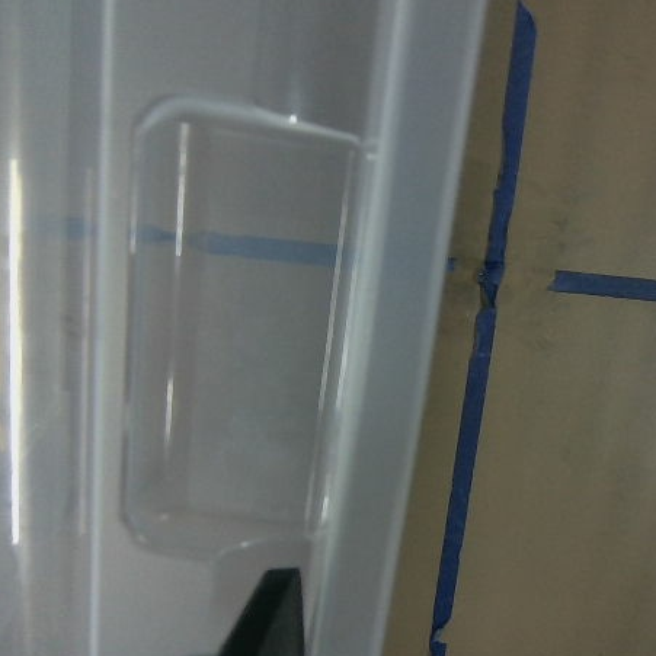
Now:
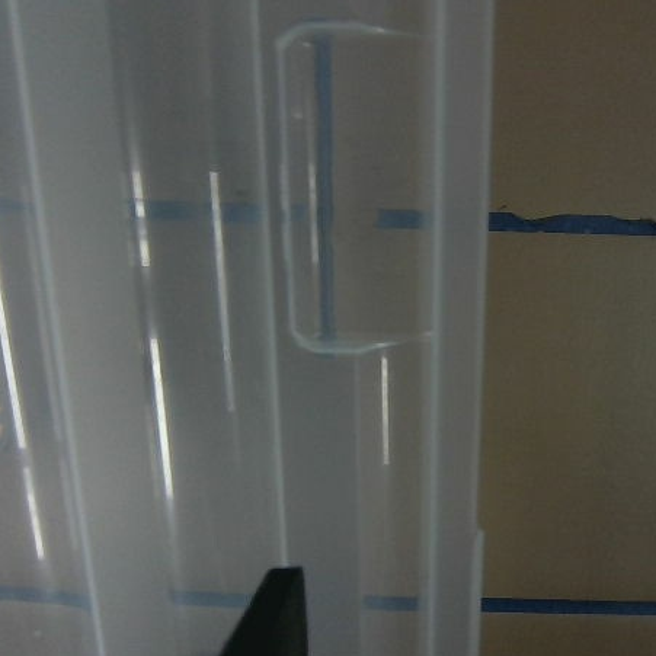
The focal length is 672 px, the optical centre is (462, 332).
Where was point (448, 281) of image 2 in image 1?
[621, 356]
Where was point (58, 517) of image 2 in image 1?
[129, 595]
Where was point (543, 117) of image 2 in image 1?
out of view
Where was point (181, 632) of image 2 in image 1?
out of view
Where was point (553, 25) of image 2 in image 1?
out of view
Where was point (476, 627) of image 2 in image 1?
out of view
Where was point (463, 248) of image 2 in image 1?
[643, 320]
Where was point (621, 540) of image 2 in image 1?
out of view
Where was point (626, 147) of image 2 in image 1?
out of view
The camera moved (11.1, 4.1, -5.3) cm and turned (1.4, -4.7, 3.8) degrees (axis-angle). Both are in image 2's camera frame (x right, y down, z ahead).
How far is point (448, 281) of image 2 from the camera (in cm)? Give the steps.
Same point in image 1: (621, 356)
Lens distortion: small
Corrected for the turn = (621, 356) rotated by (-1.4, 4.7, -3.8) degrees = (682, 360)
Disparity in x = 682 - 448 = 234 px
Pixels from centre = 682 - 462 = 220 px
Depth = (focal length * move right - pixels from centre * move ahead) / disparity = (672 * 11.1 - 220 * (-5.3)) / 234 = (7459.2 - (-1166)) / 234 = 8625.2 / 234 = 36.9 cm
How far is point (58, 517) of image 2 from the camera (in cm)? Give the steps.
Same point in image 1: (129, 595)
Lens distortion: small
Corrected for the turn = (129, 595) rotated by (-1.4, 4.7, -3.8) degrees = (210, 624)
Disparity in x = 210 - 58 = 152 px
Pixels from centre = 210 - 462 = -252 px
Depth = (focal length * move right - pixels from centre * move ahead) / disparity = (672 * 11.1 - (-252) * (-5.3)) / 152 = (7459.2 - 1335.6) / 152 = 6123.6 / 152 = 40.3 cm
